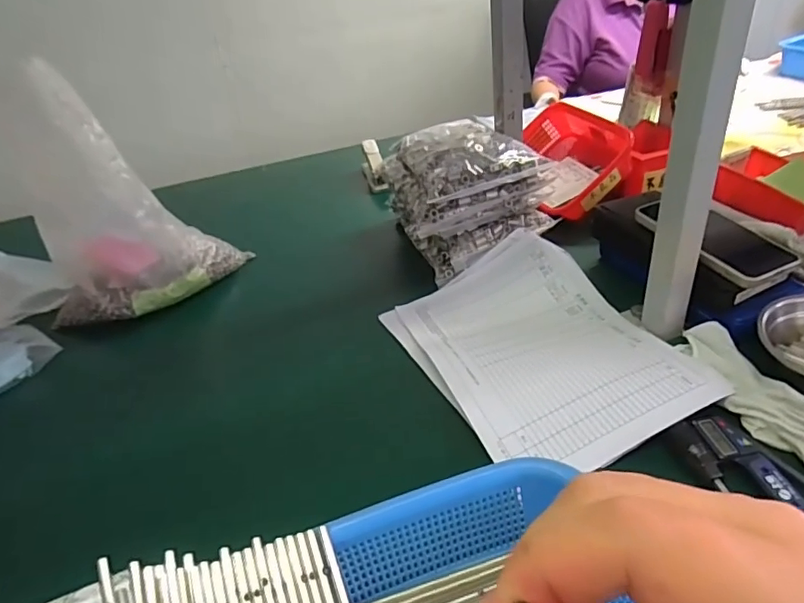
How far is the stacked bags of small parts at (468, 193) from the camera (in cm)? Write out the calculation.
Endpoints: (408, 238), (553, 161)
True size ≈ 21.6 cm
Apparent size = √((553 - 408)² + (238 - 161)²) = 164 px
Focal length ≈ 530 px
Distance = focal length · true size / apparent size = 530 · 21.6 / 164 = 69.8 cm
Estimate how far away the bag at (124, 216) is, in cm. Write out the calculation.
Endpoints: (21, 66), (238, 269)
True size ≈ 34.9 cm
Apparent size = √((238 - 21)² + (269 - 66)²) = 297 px
Distance = focal length · true size / apparent size = 530 · 34.9 / 297 = 62.3 cm
